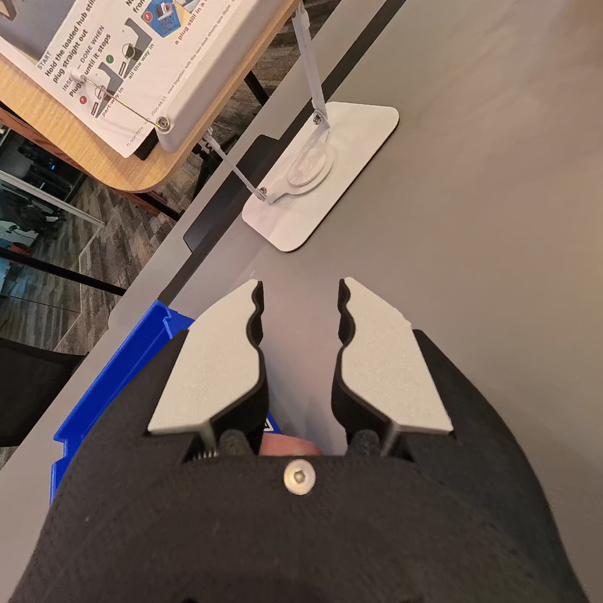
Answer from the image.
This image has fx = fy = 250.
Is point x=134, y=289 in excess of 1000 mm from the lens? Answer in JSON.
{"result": false}
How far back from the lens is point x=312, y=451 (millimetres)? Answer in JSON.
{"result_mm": 217}
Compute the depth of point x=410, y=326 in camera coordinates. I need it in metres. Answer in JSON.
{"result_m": 0.093}
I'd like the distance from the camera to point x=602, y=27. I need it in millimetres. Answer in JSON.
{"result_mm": 220}
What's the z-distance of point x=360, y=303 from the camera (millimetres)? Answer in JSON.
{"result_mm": 105}
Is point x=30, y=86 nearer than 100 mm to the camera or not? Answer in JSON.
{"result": false}
